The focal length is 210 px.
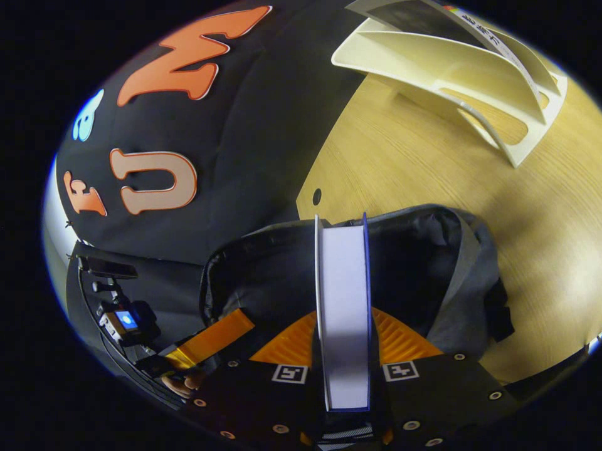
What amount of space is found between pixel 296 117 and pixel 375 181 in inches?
12.31

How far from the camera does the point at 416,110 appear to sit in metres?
0.264

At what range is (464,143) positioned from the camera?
0.615 feet

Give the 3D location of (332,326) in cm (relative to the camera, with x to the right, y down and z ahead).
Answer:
(1.6, 6.9, 10.7)

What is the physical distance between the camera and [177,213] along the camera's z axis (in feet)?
1.874

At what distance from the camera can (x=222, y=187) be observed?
22.70 inches

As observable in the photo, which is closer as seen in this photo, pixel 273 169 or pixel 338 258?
pixel 338 258

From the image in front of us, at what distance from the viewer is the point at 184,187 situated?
0.532 metres

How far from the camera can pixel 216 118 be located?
410 mm

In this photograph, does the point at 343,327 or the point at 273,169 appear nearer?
the point at 343,327

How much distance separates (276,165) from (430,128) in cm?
45.3

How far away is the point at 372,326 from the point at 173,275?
84.3cm

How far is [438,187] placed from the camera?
9.22 inches

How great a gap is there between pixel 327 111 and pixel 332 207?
31.8 centimetres

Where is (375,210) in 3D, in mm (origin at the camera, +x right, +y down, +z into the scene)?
(140, -32, 358)

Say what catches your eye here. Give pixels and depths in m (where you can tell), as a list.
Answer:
- worktop (562, 238)
- cream plastic slotted bookshelf (468, 69)
- grey fabric schoolbag (430, 263): 0.227 m

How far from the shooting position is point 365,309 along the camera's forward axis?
0.351 ft

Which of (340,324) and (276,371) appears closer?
(276,371)
